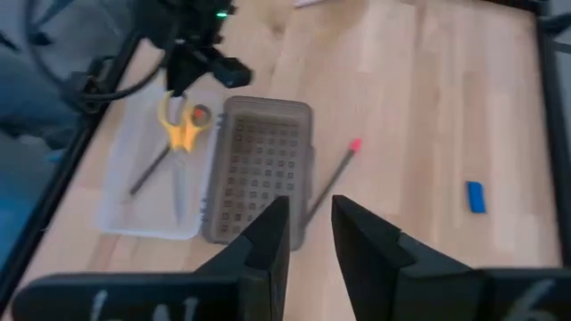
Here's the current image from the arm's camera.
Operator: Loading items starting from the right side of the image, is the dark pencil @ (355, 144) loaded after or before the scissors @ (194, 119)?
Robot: before
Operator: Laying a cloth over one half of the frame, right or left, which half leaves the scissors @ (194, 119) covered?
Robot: left
